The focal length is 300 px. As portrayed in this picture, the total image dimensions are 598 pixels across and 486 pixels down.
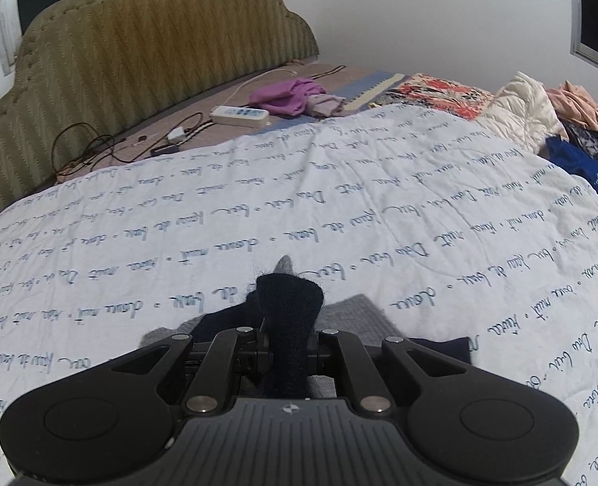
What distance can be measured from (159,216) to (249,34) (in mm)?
1229

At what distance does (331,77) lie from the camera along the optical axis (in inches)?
46.35

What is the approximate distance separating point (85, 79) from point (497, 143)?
3.530 feet

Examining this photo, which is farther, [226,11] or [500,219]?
[226,11]

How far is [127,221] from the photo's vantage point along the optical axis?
378 millimetres

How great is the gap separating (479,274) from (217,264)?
0.937 ft

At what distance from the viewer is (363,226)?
346 mm

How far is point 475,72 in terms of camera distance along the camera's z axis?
4.291ft

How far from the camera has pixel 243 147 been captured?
1.704ft

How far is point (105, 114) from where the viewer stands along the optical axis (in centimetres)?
73.6

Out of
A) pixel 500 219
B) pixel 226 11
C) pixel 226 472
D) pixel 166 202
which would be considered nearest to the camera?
pixel 226 472

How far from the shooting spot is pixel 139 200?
41.7 centimetres

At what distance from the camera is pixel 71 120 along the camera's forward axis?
0.637 metres

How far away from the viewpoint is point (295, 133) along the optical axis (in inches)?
21.15

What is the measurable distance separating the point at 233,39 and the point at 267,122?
2.364 ft

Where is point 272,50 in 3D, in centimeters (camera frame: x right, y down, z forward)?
(-13.1, -102.5, 133.1)

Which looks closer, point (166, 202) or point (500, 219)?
point (500, 219)

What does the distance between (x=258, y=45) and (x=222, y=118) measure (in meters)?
0.807

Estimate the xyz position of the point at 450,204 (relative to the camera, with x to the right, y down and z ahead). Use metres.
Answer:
(0.208, -0.053, 0.367)

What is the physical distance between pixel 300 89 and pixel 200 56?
1.782ft

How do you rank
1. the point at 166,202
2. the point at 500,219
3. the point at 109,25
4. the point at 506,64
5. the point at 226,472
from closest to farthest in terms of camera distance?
the point at 226,472
the point at 500,219
the point at 166,202
the point at 109,25
the point at 506,64

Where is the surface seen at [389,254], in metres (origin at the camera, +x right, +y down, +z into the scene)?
(0.098, 0.012, 0.311)
